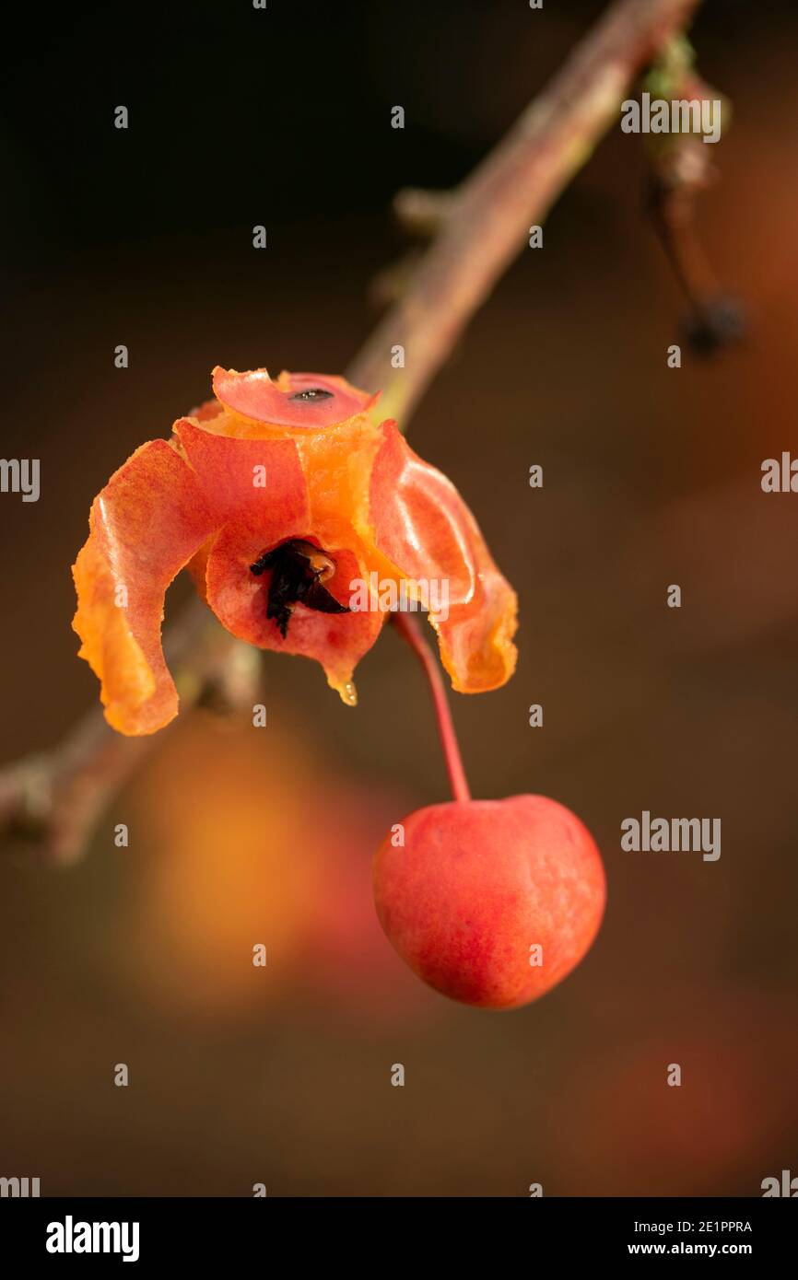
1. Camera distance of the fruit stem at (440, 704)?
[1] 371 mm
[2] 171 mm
[2]
